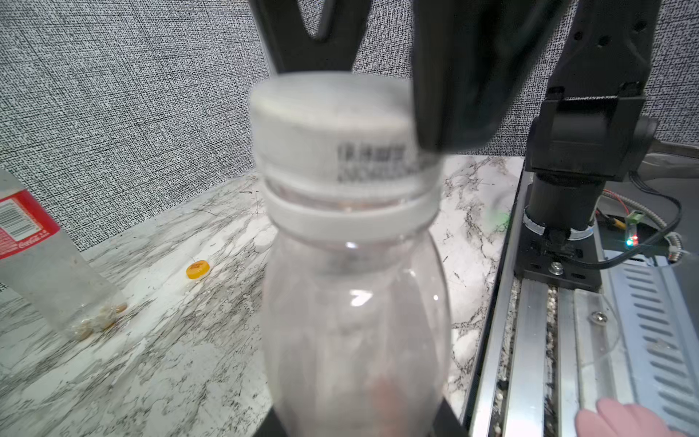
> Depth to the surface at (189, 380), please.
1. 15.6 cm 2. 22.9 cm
2.
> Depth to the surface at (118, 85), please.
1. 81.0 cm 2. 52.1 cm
2.
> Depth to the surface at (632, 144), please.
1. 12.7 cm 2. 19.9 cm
2.
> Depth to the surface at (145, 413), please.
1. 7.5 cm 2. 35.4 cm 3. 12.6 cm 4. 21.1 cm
4.
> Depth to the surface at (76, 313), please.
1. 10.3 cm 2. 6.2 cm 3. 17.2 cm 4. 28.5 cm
4.
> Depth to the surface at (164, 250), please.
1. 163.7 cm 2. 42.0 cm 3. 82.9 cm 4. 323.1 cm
2.
